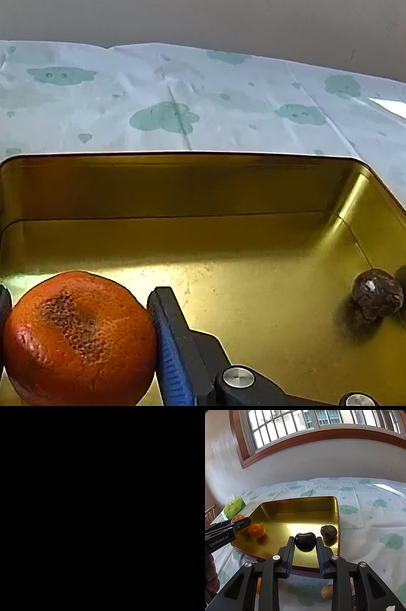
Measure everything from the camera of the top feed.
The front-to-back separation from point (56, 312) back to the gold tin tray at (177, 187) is 15.5 centimeters.
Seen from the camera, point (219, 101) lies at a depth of 40.6 centimeters.
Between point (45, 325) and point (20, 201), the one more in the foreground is point (45, 325).
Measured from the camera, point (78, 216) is 23.9 centimeters away.
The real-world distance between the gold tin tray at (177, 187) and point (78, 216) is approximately 6.1 centimeters.
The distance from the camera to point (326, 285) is 25.4 centimeters.
